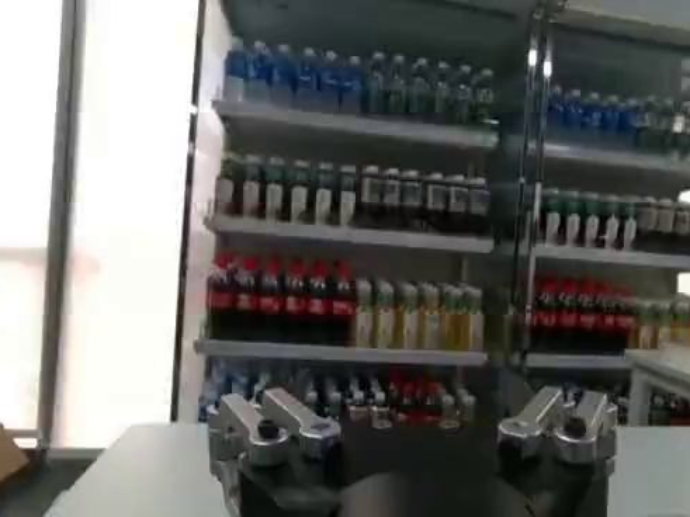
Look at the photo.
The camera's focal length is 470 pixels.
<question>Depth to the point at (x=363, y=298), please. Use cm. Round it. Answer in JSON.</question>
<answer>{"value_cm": 142}</answer>
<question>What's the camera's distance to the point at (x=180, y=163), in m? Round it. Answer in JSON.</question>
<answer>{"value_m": 1.96}</answer>
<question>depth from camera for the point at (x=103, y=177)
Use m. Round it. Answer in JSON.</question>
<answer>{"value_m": 1.94}</answer>
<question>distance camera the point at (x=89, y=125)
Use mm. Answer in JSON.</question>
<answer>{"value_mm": 1937}</answer>
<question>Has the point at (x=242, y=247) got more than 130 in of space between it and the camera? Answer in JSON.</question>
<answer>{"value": false}</answer>
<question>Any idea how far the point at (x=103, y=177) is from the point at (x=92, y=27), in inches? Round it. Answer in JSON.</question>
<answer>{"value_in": 24}</answer>
